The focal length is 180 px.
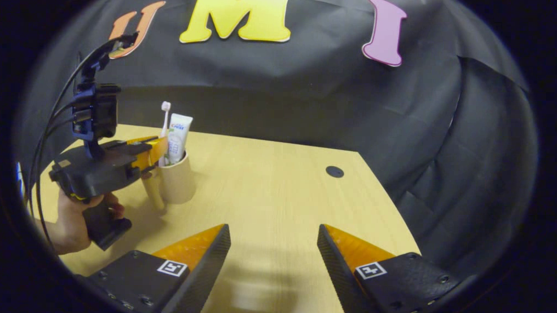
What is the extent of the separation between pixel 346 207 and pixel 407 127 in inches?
16.93

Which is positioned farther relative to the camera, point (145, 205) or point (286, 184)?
point (286, 184)

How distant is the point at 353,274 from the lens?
69 millimetres

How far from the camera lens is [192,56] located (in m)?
0.41

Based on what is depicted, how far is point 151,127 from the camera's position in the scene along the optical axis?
1.858 ft

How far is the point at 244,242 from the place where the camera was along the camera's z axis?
10.16 inches

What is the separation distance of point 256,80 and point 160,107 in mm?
369

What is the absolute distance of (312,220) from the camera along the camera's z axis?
32.5cm

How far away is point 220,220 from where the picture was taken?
11.54 inches

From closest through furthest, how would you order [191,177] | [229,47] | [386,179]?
1. [191,177]
2. [229,47]
3. [386,179]

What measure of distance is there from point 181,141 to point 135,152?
0.14 metres

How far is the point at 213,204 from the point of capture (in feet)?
1.06

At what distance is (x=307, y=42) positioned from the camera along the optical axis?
1.292 ft

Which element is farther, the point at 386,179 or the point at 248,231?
the point at 386,179

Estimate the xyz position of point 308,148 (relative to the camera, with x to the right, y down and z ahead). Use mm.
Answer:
(104, -30, 605)

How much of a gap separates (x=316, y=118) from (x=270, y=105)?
0.15 metres

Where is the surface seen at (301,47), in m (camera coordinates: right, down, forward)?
(0.066, -0.346, 0.405)

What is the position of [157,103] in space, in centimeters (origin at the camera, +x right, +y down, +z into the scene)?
(-44.2, -21.6, 50.3)

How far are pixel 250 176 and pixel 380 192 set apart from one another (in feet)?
1.20

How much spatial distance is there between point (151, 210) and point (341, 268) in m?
0.34

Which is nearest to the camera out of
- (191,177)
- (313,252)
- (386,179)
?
(313,252)

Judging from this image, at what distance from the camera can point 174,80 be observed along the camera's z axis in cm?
45.5

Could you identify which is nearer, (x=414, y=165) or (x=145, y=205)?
(x=145, y=205)
